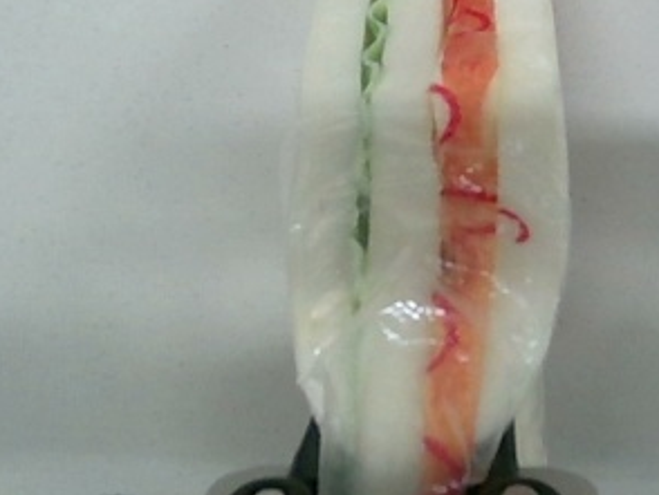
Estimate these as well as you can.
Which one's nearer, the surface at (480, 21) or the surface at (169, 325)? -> the surface at (480, 21)
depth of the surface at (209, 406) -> 268 millimeters
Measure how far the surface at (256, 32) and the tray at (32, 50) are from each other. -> 59 millimeters
